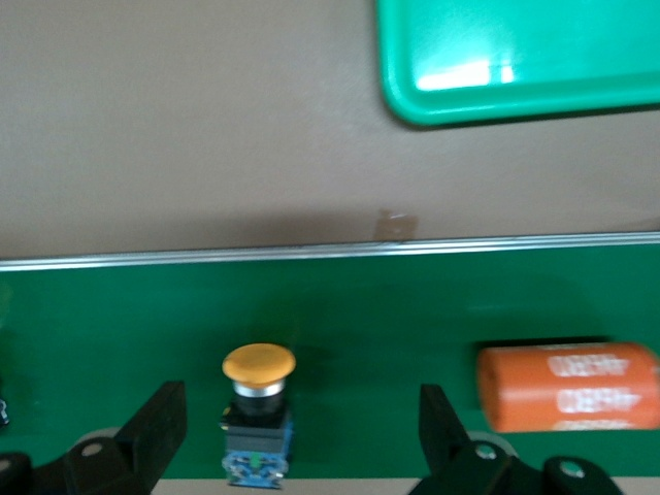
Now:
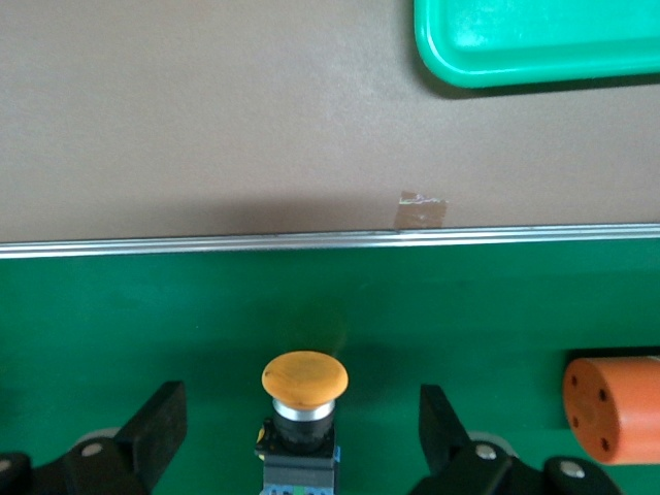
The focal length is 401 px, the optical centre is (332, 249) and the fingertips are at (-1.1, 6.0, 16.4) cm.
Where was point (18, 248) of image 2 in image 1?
[58, 260]
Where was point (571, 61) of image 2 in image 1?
[514, 101]
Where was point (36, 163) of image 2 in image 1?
[75, 190]
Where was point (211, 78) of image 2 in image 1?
[218, 119]
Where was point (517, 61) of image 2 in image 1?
[469, 101]
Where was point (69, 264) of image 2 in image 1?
[98, 274]
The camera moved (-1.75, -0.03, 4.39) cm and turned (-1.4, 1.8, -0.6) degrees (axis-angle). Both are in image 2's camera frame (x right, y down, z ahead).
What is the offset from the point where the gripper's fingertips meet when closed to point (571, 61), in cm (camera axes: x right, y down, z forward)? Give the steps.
Match in image 1: (514, 101)
Lens distortion: small
Without the rotation = (514, 101) rotated by (1.4, -1.8, 0.6) degrees = (502, 94)
Shift in x = 502 − 571 = -69 px
Pixels from centre = 502 − 332 = 170 px
Depth = (focal length × move right − pixels from centre × move ahead) / shift = (401 × (-1.75) − 170 × 4.39) / (-69) = (-701.75 − 746.3) / (-69) = -1448.05 / (-69) = 21.0 cm
Right of the camera ≈ 12.7 cm
Down from the camera ≈ -10.0 cm
Offset = (right, down, depth) − fingertips = (12.7, -10.0, 21.0) − (-1.1, 6.0, 16.4) = (13.8, -16.0, 4.6) cm
Between the fingers? no
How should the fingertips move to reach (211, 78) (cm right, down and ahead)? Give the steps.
Match in image 1: (218, 119)
Lens distortion: small
Without the rotation = (218, 119) rotated by (1.4, -1.8, 0.6) degrees = (205, 106)
Shift in y = 106 − 78 = 28 px
Pixels from centre = 106 − 249 = -143 px
Depth = (focal length × move down − pixels from centre × move ahead) / shift = (401 × (-0.03) − (-143) × 4.39) / 28 = (-12.03 − (-627.77)) / 28 = 615.74 / 28 = 22.0 cm
Right of the camera = (x − centre x) × depth / focal length = (211 − 332) × 22.0 / 401 = -6.6 cm
Down from the camera = (y − centre y) × depth / focal length = (78 − 249) × 22.0 / 401 = -9.4 cm
Offset = (right, down, depth) − fingertips = (-6.6, -9.4, 22.0) − (-1.1, 6.0, 16.4) = (-5.5, -15.4, 5.6) cm
Between the fingers? no
